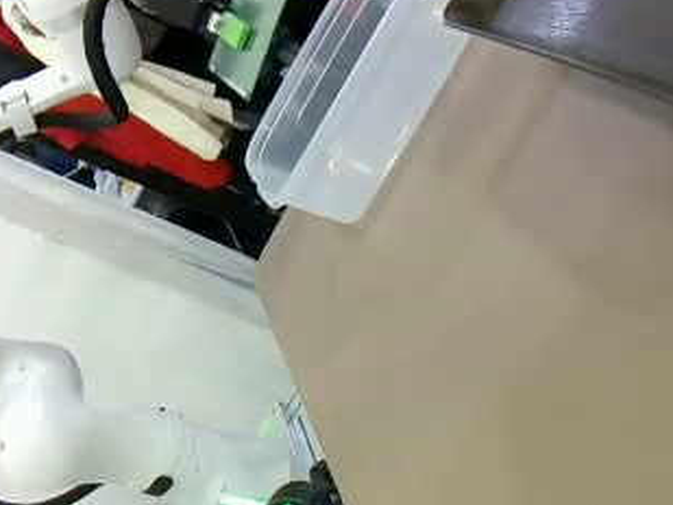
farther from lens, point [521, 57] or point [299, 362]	point [299, 362]
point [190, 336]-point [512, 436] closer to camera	point [512, 436]
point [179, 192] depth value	95.4 inches
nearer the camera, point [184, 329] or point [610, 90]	point [610, 90]
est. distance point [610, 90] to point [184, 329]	67.5 inches
